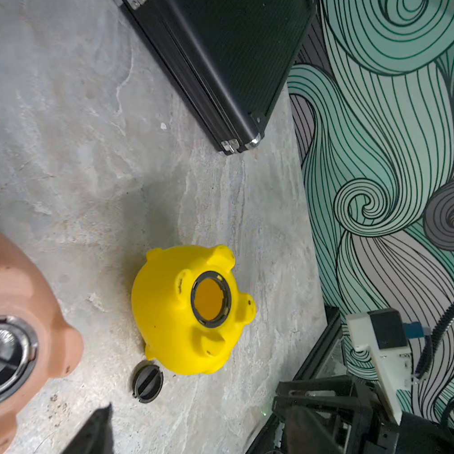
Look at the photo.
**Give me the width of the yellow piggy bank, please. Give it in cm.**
11.6 cm wide.

